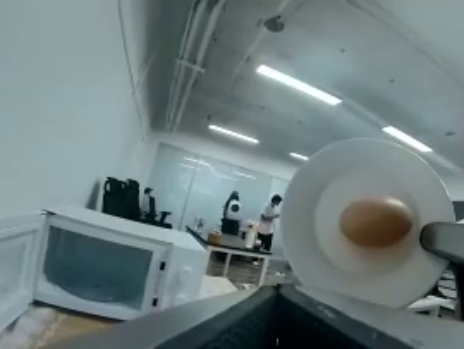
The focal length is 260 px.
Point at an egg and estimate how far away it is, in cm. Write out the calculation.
Location: (375, 222)
Edges: (376, 196), (376, 248)
Apparent size = 248 - 196 = 52 px
Actual size ≈ 4.5 cm
Depth = focal length × actual size / apparent size = 260 × 4.5 / 52 = 22.5 cm
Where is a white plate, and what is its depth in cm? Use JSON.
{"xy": [348, 171], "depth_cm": 24.0}
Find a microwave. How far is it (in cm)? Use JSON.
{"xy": [81, 260], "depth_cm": 57.5}
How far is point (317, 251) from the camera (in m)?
0.227
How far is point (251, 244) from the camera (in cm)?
290.6
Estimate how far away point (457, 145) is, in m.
5.007
